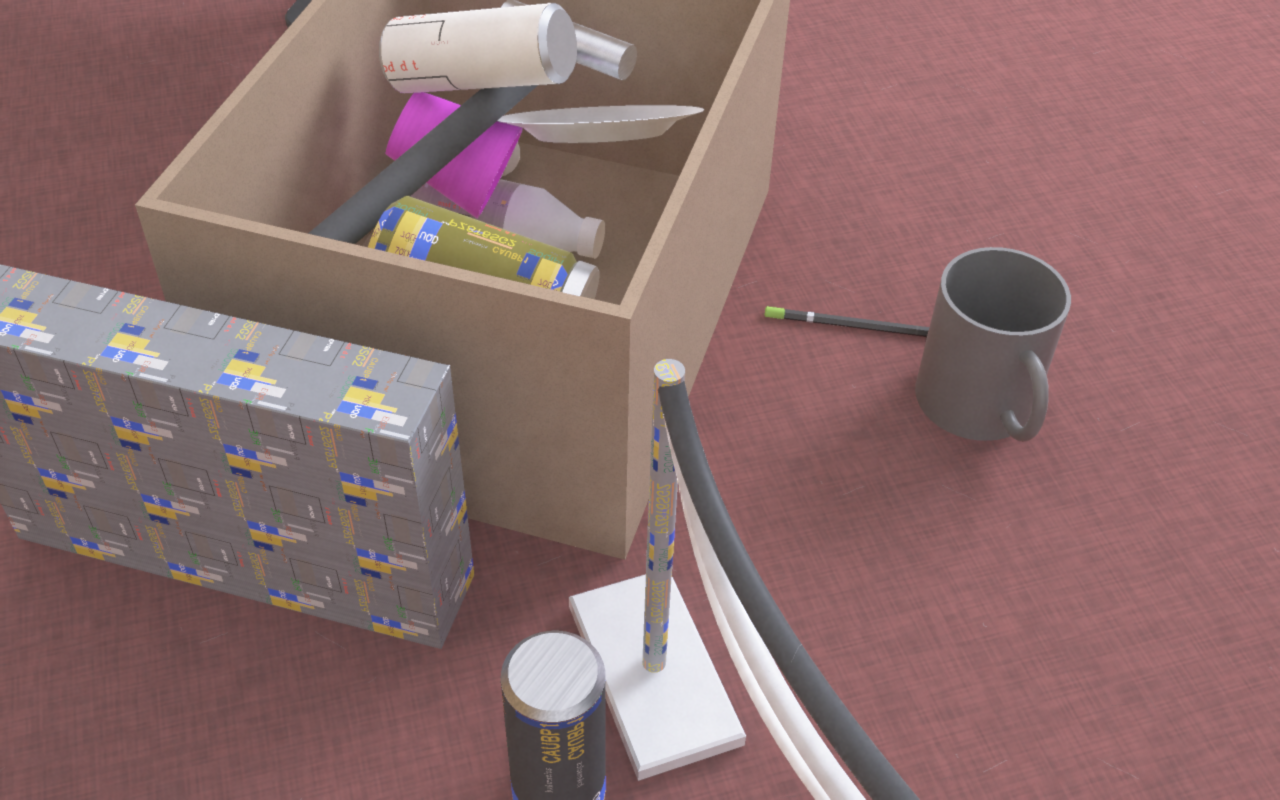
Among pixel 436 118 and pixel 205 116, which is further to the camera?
pixel 205 116

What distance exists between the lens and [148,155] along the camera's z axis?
46.64 inches

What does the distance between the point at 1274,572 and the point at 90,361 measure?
0.74 metres

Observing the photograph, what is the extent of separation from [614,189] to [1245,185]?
53.9 cm

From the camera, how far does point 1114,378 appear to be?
1.03m

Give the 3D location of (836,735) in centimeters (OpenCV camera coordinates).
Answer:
(7.6, 13.0, 53.7)

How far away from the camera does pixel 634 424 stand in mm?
831

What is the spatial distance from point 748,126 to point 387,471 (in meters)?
0.40

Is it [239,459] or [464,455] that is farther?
[464,455]

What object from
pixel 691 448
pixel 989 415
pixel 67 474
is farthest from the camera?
pixel 989 415

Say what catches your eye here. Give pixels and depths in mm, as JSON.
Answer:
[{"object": "box", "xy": [233, 455], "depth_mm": 770}, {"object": "mug", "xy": [985, 362], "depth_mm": 931}]

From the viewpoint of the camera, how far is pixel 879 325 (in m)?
1.05

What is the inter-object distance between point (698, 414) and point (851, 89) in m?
0.43

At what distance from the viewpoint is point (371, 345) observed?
0.83m

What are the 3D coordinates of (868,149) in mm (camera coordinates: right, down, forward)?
(199, -218, 1211)

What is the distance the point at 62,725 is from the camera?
82.1 centimetres

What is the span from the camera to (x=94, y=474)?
2.710ft

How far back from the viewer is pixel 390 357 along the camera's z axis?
0.76 metres
